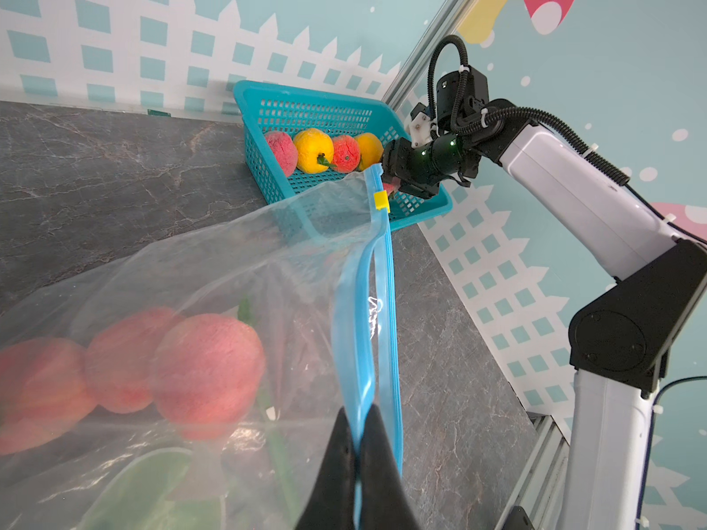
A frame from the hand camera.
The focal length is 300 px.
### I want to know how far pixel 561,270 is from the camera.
541 millimeters

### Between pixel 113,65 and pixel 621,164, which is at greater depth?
pixel 621,164

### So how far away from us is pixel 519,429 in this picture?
546 millimeters

